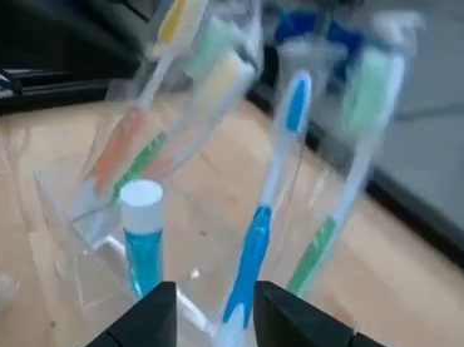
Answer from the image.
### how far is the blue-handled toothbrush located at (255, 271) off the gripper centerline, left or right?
2.8 cm right.

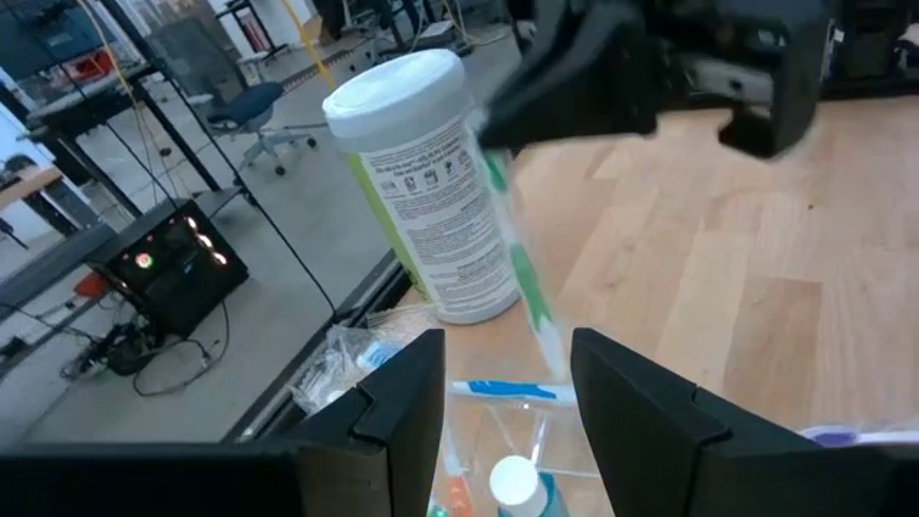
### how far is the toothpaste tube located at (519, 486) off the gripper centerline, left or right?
1.5 cm right.

